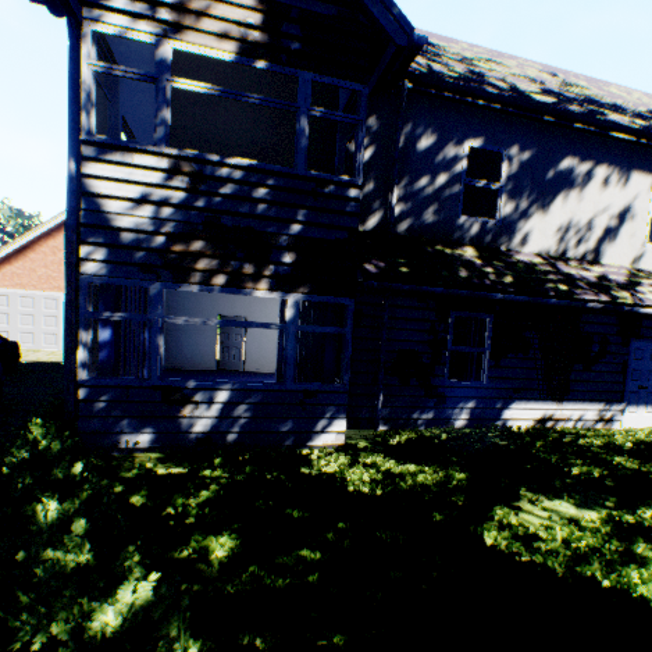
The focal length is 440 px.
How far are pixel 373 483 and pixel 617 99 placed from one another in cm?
1384

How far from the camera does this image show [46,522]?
4.29 meters

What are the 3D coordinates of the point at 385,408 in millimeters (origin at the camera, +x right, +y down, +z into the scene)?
(1262, 1725, 9066)

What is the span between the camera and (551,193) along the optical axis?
974cm

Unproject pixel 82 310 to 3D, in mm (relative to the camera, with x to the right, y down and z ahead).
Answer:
(-3532, -187, 6956)

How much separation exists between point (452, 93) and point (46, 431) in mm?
9208

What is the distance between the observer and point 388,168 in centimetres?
902

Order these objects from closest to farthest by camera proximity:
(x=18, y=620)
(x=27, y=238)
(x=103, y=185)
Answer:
(x=18, y=620) < (x=103, y=185) < (x=27, y=238)

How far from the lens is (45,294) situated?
2487 cm

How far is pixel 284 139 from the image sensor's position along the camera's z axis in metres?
16.9

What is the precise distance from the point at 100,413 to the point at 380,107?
739 centimetres

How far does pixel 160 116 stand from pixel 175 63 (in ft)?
30.8

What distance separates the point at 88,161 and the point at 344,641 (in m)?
6.98

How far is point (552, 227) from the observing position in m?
9.76

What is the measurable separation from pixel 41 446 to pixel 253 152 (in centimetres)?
1364

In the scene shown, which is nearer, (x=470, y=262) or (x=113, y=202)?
(x=113, y=202)

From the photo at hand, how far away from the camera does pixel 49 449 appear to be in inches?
242

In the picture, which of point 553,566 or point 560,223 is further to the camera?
point 560,223

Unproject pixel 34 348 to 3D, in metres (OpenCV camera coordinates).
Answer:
(-15.11, 1.30, 24.83)

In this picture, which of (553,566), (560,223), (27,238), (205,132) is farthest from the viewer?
(27,238)

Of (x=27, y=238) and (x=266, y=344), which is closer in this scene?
(x=266, y=344)

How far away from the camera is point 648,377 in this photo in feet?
34.2

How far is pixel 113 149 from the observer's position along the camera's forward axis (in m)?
7.04
